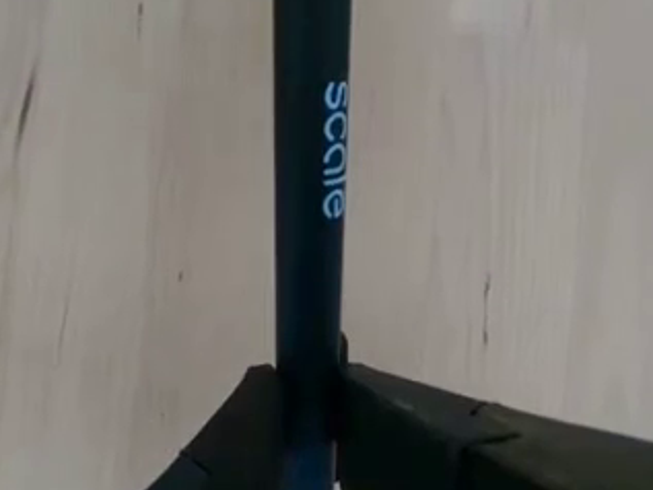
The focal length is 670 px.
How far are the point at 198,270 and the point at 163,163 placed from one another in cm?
3.9

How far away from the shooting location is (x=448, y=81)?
237 millimetres

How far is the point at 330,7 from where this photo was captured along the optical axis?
0.286ft

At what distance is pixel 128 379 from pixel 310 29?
0.163 metres

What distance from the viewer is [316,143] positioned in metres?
0.091

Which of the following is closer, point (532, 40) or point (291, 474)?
point (291, 474)

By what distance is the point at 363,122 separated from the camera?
23.3 centimetres

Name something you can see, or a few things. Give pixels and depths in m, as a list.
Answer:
- black pen (310, 147): 0.091 m

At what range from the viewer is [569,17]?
0.242 meters

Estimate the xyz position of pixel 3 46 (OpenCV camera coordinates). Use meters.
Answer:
(-0.116, -0.071, 0.230)

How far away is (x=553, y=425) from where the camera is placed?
0.071 metres

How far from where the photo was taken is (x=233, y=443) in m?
0.075

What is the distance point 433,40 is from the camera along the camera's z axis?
0.782ft

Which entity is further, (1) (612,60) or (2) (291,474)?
(1) (612,60)

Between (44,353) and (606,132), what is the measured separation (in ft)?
0.669

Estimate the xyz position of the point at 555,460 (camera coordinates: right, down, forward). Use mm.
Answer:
(19, 19, 59)

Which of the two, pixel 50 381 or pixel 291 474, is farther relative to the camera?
pixel 50 381

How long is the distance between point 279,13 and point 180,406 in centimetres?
16.0
